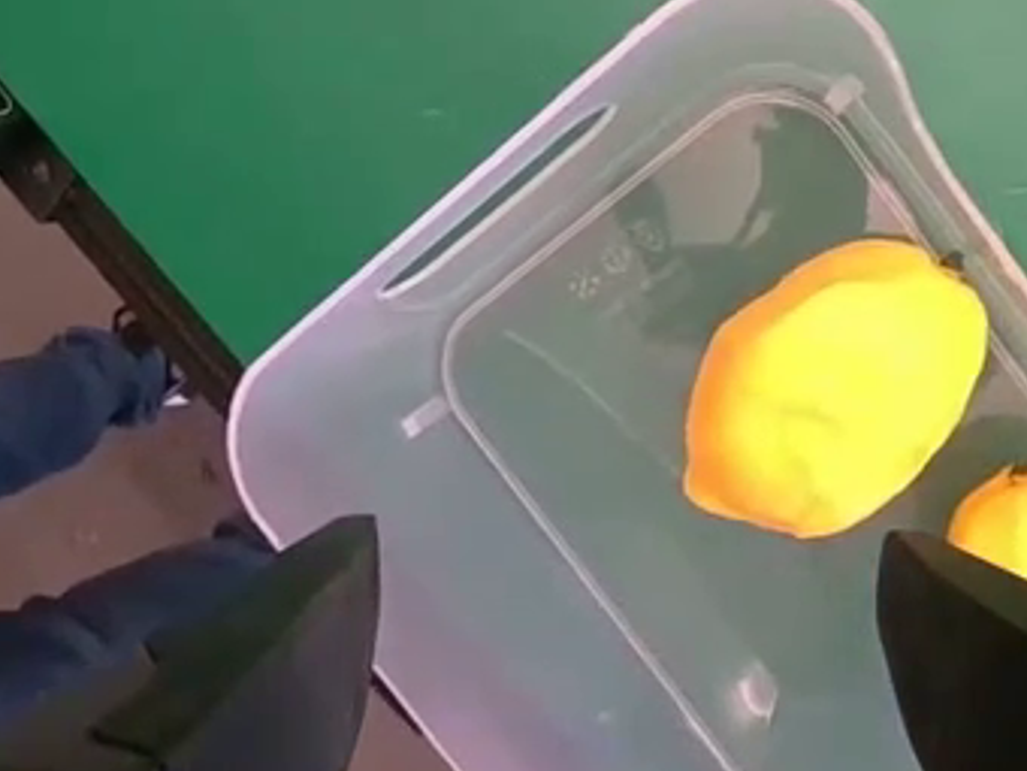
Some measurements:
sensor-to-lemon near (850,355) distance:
17.9 cm.
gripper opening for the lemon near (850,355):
6.4 cm.
